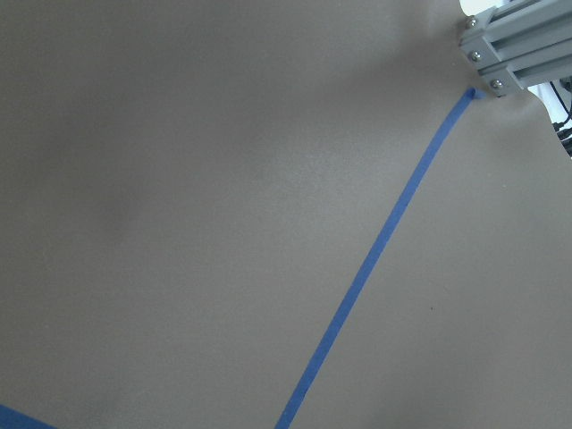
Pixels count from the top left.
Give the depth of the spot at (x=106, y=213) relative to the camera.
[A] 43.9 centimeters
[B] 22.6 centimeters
B
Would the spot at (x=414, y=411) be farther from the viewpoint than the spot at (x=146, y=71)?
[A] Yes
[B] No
A
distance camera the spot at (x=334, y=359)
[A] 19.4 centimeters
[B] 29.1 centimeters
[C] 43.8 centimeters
B
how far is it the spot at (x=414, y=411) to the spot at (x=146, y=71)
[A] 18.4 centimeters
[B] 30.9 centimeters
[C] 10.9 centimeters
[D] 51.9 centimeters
B
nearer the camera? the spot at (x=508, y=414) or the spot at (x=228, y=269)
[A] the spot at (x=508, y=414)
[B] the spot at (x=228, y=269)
B
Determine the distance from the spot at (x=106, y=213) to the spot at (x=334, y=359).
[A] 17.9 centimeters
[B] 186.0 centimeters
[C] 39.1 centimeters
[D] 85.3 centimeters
A
